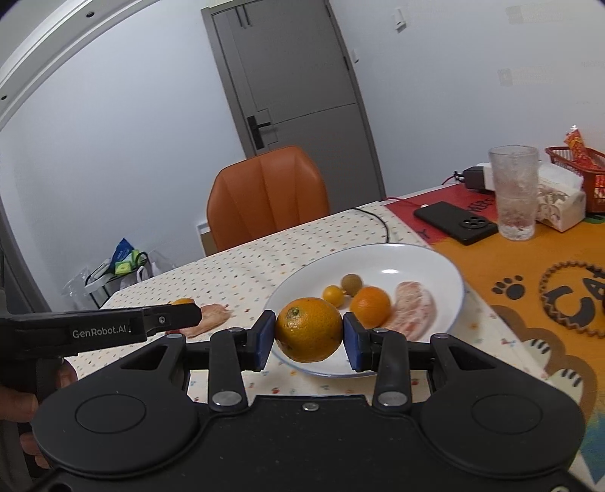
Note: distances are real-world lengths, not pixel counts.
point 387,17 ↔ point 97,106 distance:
201.9 cm
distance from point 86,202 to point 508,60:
263.3 cm
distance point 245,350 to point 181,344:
2.3 cm
